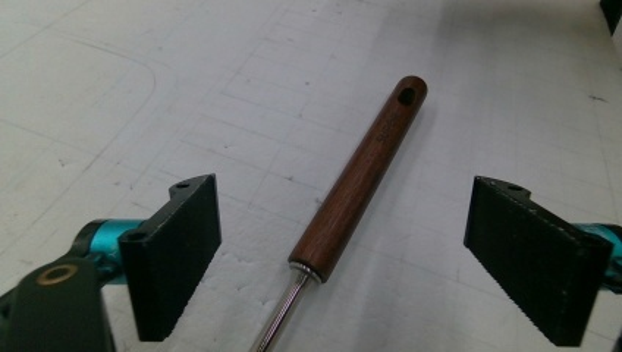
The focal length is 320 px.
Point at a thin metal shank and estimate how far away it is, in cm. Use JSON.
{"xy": [305, 275], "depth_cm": 12.8}
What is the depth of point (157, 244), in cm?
6.5
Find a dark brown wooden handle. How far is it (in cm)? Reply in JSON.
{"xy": [319, 250], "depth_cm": 11.9}
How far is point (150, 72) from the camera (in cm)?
18.9
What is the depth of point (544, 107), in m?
0.198
